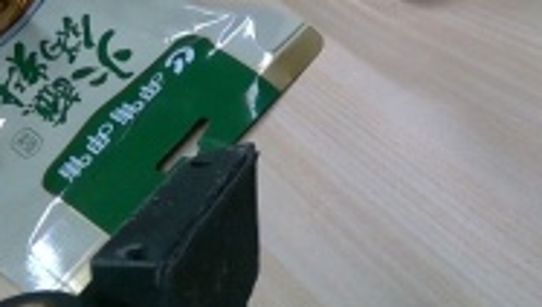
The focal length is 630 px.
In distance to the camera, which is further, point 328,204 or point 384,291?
point 328,204

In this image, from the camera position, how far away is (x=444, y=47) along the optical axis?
21.8cm

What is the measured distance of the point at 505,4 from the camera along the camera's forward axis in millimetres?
222

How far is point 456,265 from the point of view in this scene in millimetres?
169

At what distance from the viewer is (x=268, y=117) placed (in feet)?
0.733

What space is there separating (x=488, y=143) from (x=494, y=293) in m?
0.050

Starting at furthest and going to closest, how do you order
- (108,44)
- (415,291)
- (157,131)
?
(108,44), (157,131), (415,291)

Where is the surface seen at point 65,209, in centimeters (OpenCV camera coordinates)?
(-6.5, 1.8, 21.9)

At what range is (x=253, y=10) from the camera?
10.17 inches

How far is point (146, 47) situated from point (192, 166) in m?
0.160

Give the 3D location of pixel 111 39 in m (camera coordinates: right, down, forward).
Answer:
(-0.059, -0.044, 0.256)

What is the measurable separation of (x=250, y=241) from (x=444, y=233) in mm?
95

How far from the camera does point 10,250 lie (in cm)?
21.9

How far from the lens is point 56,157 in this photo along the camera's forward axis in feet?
0.760

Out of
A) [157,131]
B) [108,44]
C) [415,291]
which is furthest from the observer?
[108,44]

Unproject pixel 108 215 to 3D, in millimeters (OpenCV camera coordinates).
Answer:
(-50, 19, 212)

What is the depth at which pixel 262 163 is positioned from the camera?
212 millimetres

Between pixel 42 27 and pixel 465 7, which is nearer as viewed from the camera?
pixel 465 7

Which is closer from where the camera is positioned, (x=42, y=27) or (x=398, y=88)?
(x=398, y=88)

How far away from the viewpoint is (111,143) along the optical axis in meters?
0.224

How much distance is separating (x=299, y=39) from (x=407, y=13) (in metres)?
0.042

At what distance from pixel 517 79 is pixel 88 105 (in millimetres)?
151

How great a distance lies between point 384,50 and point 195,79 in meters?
0.067
